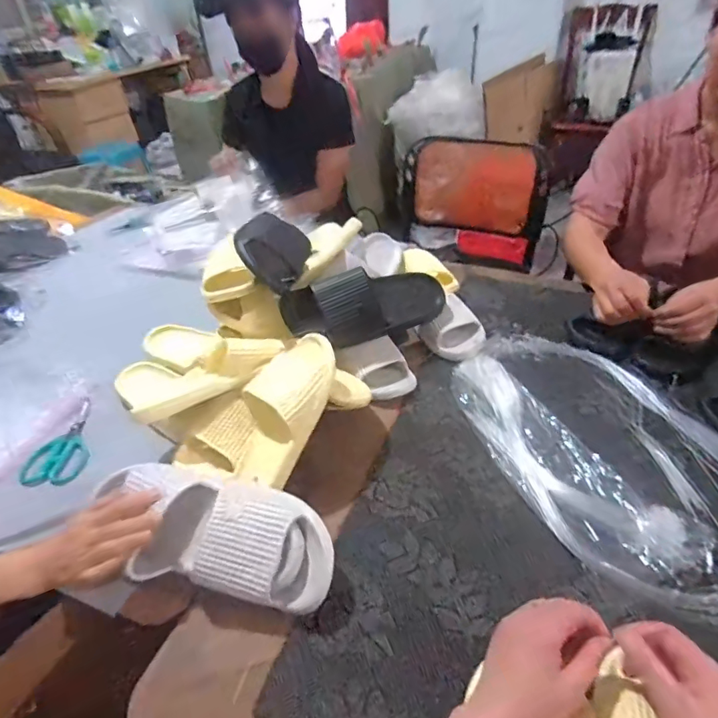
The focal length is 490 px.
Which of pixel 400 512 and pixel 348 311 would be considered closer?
pixel 400 512

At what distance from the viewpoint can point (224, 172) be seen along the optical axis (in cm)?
122.6

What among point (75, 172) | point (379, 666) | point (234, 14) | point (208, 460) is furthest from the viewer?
point (75, 172)

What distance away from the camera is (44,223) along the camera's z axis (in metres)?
1.220

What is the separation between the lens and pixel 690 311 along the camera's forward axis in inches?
31.47

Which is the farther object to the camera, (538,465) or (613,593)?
(538,465)

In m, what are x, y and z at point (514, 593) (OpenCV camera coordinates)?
(0.170, 0.256, 0.534)

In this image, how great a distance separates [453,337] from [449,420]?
0.564ft

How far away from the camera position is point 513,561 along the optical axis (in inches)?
22.27

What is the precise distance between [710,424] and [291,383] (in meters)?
0.600

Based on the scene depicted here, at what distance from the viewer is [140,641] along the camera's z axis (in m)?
0.721

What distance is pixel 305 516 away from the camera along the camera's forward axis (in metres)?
0.539

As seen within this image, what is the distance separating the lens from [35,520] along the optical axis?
0.706 metres

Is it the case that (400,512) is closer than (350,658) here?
No

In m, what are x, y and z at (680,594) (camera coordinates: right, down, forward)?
(0.343, 0.252, 0.523)

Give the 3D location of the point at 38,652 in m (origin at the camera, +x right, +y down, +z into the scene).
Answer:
(-0.405, 0.371, 0.617)

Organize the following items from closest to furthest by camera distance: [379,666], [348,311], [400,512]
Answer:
[379,666], [400,512], [348,311]

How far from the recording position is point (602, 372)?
2.651 ft

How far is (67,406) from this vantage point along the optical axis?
2.639 feet

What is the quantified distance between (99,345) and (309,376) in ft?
1.799

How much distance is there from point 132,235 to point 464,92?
6.278 feet

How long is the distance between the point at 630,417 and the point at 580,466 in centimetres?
14.1

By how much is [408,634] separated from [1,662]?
0.485 m
